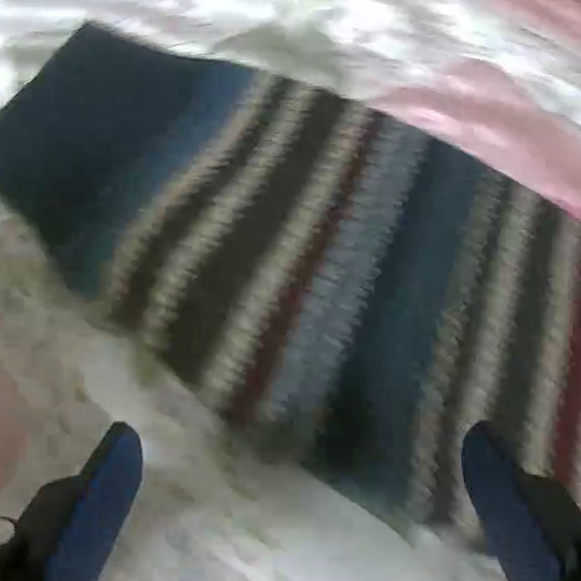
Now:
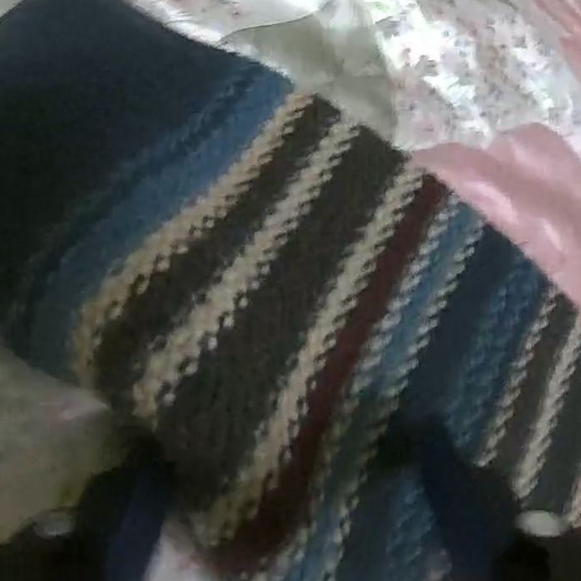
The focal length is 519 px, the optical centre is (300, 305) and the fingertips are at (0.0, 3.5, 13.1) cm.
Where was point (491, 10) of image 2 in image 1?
out of view
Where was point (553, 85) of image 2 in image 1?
[481, 27]
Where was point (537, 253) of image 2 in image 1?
[480, 152]
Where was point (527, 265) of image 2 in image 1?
[471, 163]
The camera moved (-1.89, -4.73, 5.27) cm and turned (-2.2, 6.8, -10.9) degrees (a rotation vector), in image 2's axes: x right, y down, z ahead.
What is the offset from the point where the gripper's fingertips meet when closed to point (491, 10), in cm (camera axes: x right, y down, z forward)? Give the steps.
Same point in image 1: out of view, so can't triangulate
Estimated depth ≈ 22.8 cm
Right of the camera ≈ 10.1 cm
Down from the camera ≈ -15.6 cm
From the fingertips = (right, down, depth) - fingertips = (10.1, -15.6, 22.8) - (0.0, 3.5, 13.1) = (10.1, -19.1, 9.7) cm
Between the fingers? no
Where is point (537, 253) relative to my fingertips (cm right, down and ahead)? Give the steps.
Same point in image 1: (480, 152)
Lens distortion: large, but it has little effect on this depth
Corrected for the turn = (480, 152) rotated by (2.2, -6.8, 10.9) degrees = (442, 166)
Disparity in x = 442 - 537 = -95 px
Pixels from centre = 442 - 300 = 142 px
Depth = (focal length · move right - pixels from centre · move ahead) / disparity = (519 · (-1.89) - 142 · 5.27) / (-95) = (-980.91 - 748.34) / (-95) = -1729.25 / (-95) = 18.2 cm
Right of the camera ≈ 9.0 cm
Down from the camera ≈ -2.0 cm
From the fingertips = (right, down, depth) - fingertips = (9.0, -2.0, 18.2) - (0.0, 3.5, 13.1) = (9.0, -5.5, 5.1) cm
Between the fingers? no
